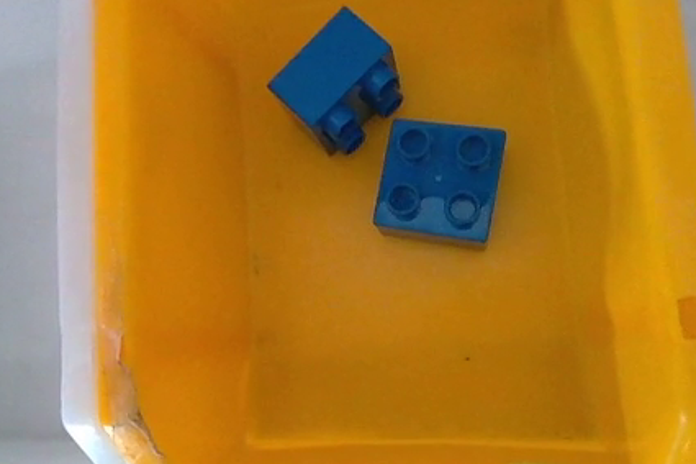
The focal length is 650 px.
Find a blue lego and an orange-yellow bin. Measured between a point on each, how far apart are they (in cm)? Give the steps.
Blue lego: pixel (339, 82), depth: about 17.8 cm
Orange-yellow bin: pixel (321, 379), depth: about 20.1 cm
Difference across the image: about 8.6 cm
Depth difference = 20.1 - 17.8 = 2.3 cm
Total distance = sqrt(difference across the image^2 + depth difference^2) = sqrt(8.6^2 + 2.3^2) = 8.9 cm
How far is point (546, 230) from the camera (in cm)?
18.6
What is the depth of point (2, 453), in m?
0.212
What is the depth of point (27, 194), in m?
0.247
